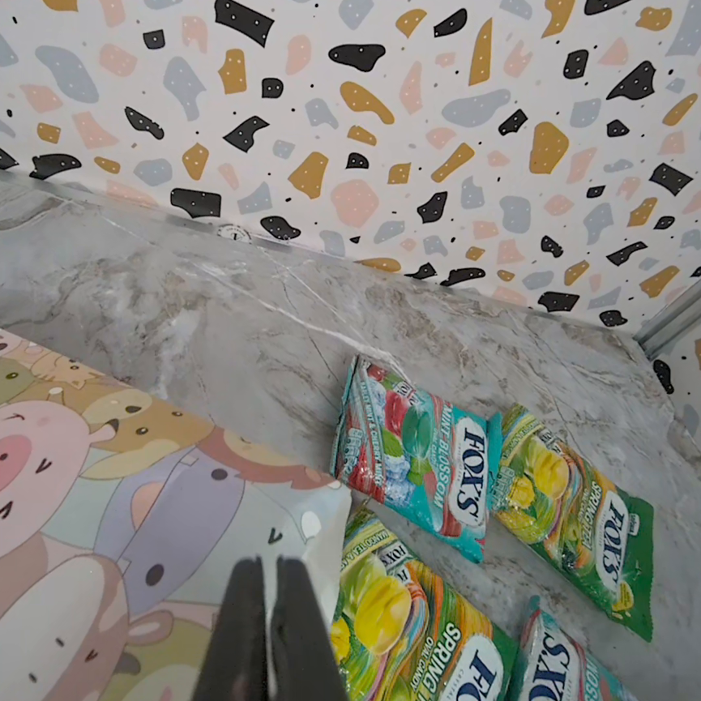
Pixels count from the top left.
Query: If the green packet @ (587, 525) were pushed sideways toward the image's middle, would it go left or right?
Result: left
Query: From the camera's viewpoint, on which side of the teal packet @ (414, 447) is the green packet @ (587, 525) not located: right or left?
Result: left
